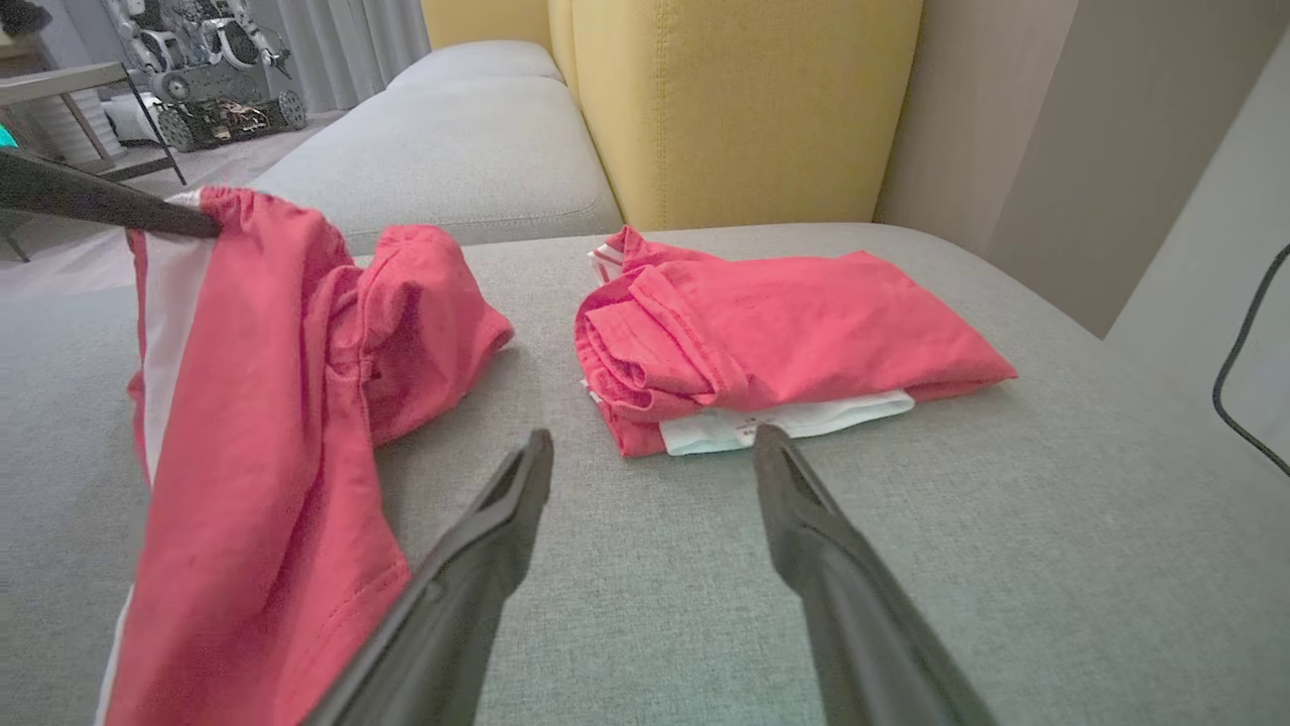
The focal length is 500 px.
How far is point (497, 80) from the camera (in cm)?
129.2
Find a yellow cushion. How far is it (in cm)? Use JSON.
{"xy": [741, 94], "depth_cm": 51.5}
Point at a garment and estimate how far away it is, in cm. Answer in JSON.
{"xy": [310, 354], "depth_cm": 20.3}
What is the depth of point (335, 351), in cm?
20.8
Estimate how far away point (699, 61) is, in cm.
49.4
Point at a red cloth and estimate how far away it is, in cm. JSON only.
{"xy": [705, 331], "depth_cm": 24.7}
